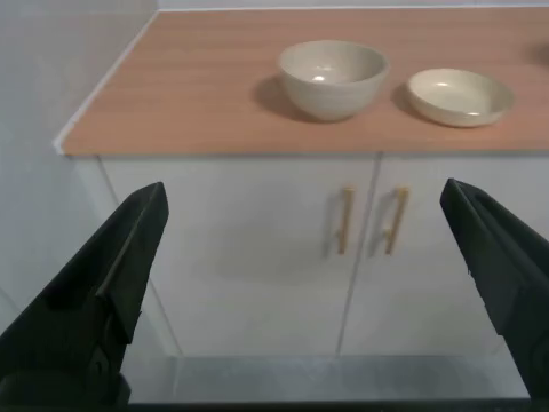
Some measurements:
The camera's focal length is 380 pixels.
Measured from the camera, the surface at <127, 174> is 0.465 metres away.
The depth of the surface at <277, 269> is 0.584 metres.
Of the two, the surface at <376, 152> and the surface at <326, 237>, the farther is the surface at <326, 237>.
